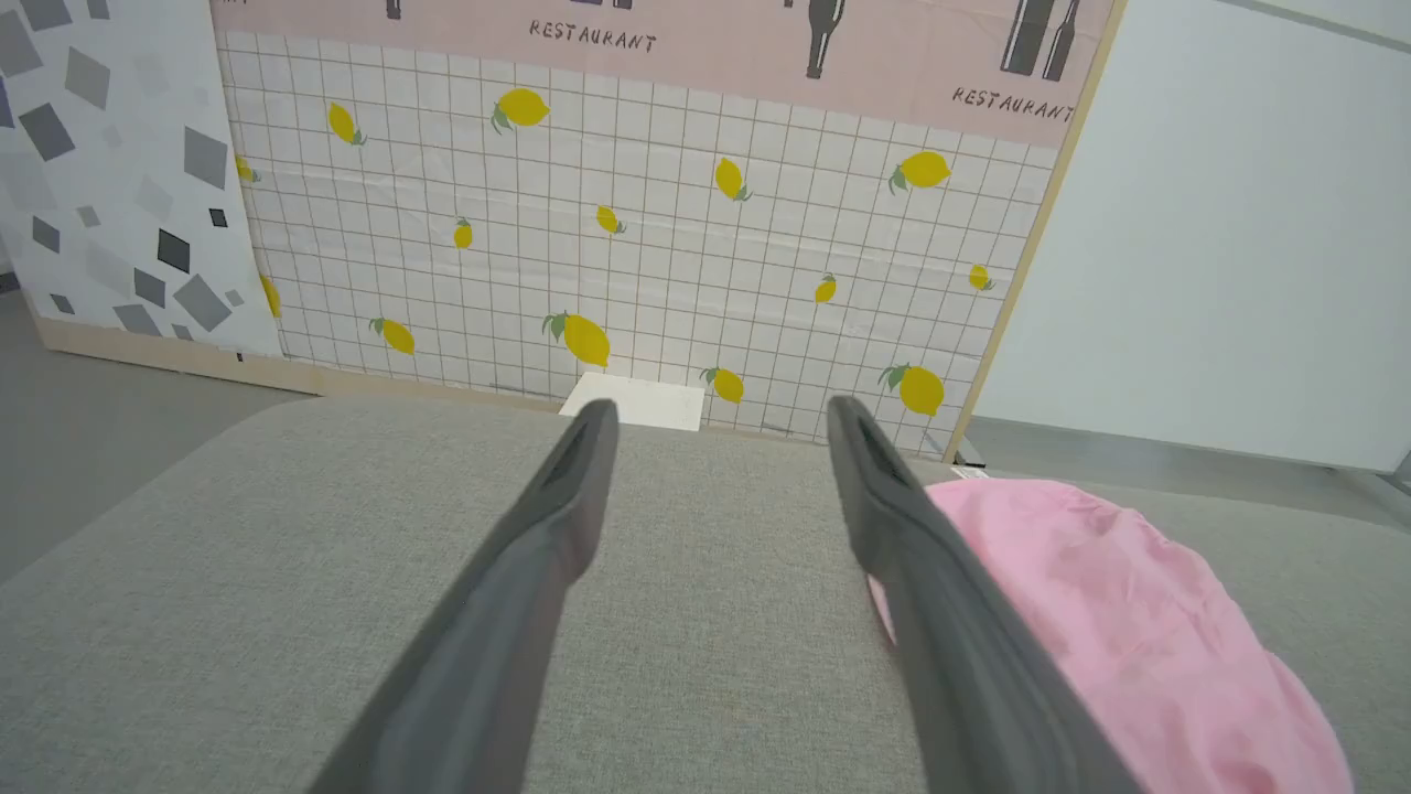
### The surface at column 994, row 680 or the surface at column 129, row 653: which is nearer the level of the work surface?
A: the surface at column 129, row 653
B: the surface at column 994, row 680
A

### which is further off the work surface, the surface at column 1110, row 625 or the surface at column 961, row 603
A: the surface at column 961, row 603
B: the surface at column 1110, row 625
A

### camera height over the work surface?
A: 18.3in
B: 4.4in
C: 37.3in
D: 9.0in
D

